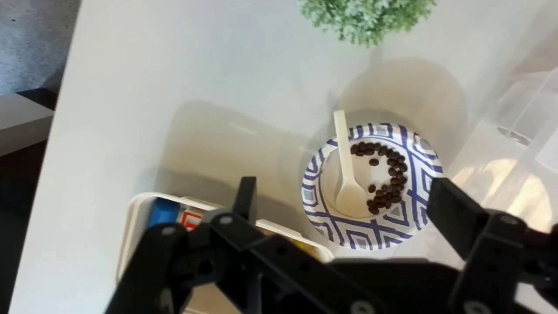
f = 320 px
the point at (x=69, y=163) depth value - 38 cm
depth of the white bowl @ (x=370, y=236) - 37 cm
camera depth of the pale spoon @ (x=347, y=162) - 34 cm
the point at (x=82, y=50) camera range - 34 cm
